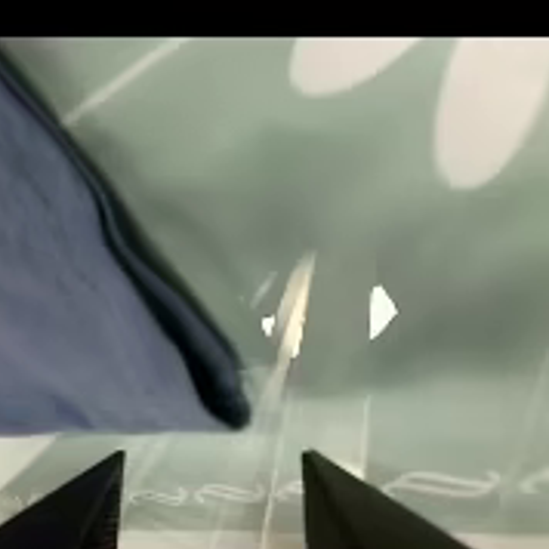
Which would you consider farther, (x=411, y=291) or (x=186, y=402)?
(x=186, y=402)

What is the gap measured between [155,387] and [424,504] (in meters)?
0.088

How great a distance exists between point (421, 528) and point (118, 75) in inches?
4.42

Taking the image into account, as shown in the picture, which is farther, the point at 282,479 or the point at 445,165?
the point at 282,479

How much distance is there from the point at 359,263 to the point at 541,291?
0.037 m

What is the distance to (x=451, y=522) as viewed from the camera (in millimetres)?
210

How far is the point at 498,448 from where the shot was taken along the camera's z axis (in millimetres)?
182

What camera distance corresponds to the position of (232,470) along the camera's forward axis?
0.239 meters

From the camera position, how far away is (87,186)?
173 millimetres

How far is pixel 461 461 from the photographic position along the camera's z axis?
190 mm

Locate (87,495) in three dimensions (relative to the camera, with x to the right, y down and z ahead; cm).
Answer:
(-4.2, 4.9, 15.3)

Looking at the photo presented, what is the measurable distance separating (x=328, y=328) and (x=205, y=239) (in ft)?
0.123

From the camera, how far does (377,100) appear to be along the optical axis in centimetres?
13.3

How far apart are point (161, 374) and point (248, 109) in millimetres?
98

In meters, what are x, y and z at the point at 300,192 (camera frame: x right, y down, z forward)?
(0.005, -0.017, 0.153)

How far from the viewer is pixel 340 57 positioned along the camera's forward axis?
131mm

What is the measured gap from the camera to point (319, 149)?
0.144 m

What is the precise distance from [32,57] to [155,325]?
0.256 feet

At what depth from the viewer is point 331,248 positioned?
159mm

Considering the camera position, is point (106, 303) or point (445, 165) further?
point (106, 303)

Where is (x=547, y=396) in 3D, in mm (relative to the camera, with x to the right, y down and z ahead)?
(61, 28, 164)
